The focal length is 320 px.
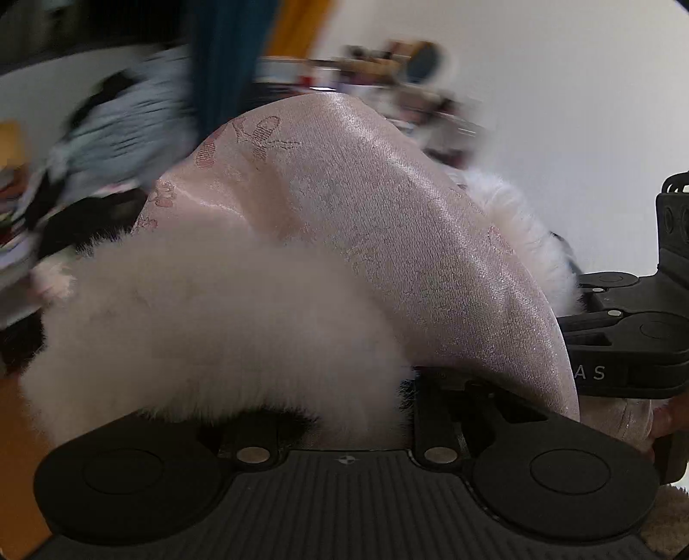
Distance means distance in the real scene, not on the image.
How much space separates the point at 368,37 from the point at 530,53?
0.66 meters

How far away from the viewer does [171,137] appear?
717 mm

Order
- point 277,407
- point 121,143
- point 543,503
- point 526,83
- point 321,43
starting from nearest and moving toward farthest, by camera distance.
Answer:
1. point 543,503
2. point 277,407
3. point 121,143
4. point 526,83
5. point 321,43

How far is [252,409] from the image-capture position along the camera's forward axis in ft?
0.24

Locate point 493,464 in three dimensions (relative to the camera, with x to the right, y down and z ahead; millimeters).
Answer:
(30, 37, 53)

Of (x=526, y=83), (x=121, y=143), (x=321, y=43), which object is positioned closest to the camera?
(x=121, y=143)

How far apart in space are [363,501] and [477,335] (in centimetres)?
5.7

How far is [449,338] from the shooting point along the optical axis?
89 mm

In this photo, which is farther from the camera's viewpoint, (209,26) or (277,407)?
(209,26)

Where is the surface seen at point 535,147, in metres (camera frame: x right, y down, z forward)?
(0.646, -0.467, 0.874)

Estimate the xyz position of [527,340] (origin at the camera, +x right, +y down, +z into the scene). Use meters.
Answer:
(0.053, 0.016, 0.081)

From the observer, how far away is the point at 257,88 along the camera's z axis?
81.6 cm

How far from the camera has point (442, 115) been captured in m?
0.90

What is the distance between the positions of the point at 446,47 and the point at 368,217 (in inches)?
48.24

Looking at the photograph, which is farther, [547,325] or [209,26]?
[209,26]

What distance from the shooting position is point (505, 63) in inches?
31.68

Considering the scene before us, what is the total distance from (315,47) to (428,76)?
462 millimetres

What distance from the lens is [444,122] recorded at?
89.8cm

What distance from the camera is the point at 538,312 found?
83 millimetres

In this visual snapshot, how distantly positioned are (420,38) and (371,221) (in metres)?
1.27

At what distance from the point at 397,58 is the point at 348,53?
0.19 metres

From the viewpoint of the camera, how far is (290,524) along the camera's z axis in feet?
0.14
